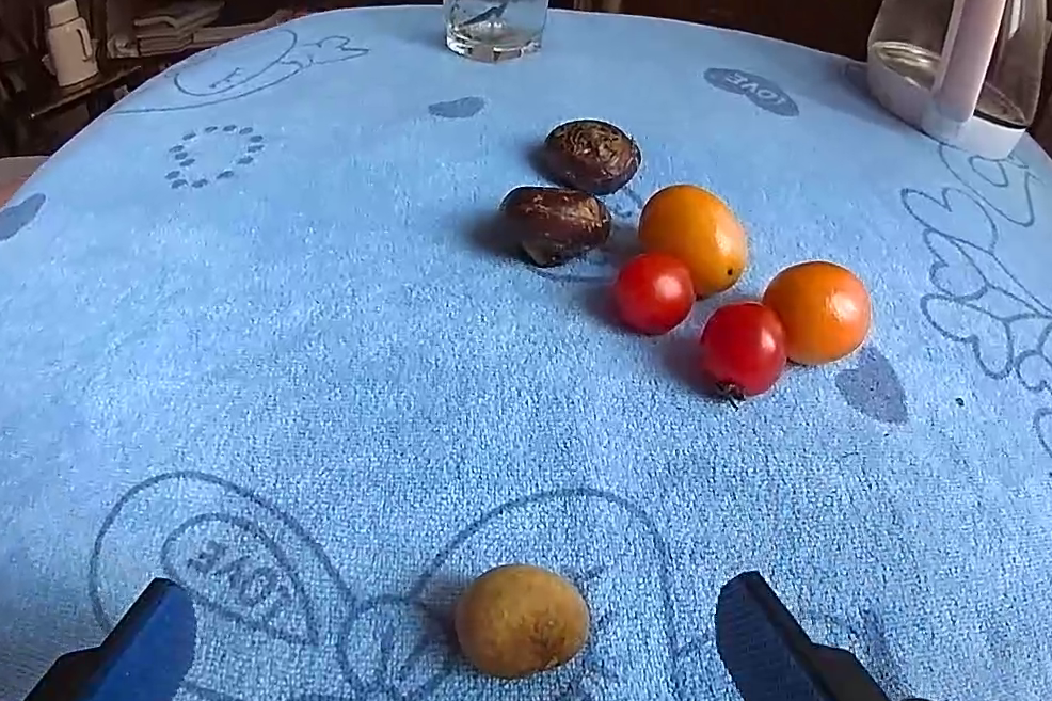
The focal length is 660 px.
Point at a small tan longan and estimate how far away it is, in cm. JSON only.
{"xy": [521, 619], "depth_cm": 12.4}
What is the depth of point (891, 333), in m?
0.213
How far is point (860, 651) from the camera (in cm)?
13.3
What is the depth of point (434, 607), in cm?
14.7
